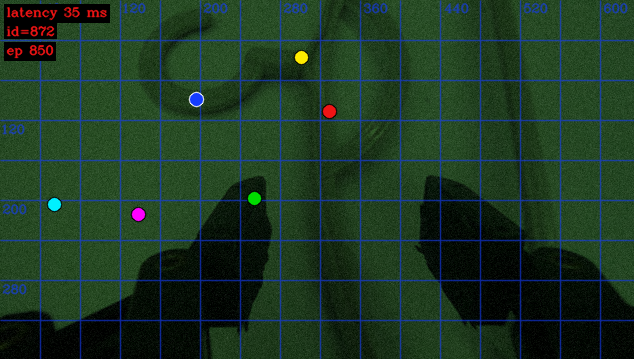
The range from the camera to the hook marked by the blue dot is 16.0 centimeters.
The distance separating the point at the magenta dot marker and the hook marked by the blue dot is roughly 6.1 centimeters.
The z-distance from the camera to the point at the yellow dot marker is 17.3 centimeters.
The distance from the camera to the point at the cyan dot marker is 13.7 centimeters.
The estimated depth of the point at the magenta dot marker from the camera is 13.9 centimeters.
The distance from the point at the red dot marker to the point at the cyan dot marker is 13.0 centimeters.
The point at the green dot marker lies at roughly 8.5 centimeters from the camera.
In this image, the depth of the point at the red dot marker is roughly 16.6 centimeters.
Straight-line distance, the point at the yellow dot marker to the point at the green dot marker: 11.3 centimeters.
